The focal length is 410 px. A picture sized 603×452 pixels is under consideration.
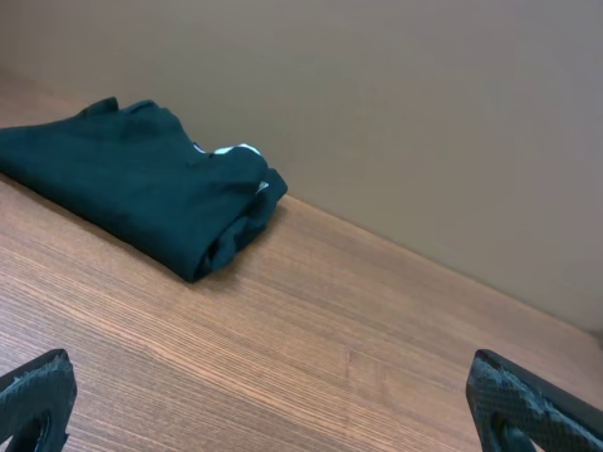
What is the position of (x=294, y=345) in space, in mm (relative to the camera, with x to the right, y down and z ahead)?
(-7, 107, 363)

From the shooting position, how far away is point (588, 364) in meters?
0.59

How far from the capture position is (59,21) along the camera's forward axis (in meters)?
0.55

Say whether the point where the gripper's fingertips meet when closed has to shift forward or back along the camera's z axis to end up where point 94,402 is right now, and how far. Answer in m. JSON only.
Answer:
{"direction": "forward", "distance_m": 0.147}

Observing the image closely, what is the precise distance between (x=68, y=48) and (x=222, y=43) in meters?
0.23

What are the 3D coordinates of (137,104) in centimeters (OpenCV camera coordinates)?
(-22.7, -16.8, 54.8)

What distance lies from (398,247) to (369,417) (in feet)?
1.14

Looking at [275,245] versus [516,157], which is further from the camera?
[516,157]

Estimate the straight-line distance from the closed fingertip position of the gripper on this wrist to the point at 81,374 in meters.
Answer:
0.22

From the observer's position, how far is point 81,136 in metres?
0.45

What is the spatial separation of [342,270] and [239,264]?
14.4cm

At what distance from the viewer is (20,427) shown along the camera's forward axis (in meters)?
0.07

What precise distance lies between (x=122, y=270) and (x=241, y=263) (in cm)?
12.7

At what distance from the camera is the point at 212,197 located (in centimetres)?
41.1

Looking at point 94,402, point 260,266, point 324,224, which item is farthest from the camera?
point 324,224

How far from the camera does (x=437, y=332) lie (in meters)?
0.49

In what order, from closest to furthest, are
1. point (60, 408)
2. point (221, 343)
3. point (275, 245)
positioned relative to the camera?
1. point (60, 408)
2. point (221, 343)
3. point (275, 245)

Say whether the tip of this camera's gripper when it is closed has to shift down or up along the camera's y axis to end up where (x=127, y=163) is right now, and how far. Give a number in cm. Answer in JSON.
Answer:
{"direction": "up", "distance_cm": 10.2}

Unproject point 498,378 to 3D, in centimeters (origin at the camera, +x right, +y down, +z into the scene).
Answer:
(4.0, 3.1, 8.6)

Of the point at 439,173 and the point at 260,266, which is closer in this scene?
the point at 260,266

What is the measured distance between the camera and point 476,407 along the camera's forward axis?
0.09m

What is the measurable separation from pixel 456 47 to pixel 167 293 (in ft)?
1.45

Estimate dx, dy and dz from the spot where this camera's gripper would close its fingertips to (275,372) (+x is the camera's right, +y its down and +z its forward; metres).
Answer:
(-0.014, 0.084, 0.233)

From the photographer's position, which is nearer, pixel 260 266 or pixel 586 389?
pixel 260 266

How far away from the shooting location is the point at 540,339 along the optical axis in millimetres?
588

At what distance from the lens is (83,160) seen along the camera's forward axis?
407 millimetres

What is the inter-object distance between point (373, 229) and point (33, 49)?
0.58 metres
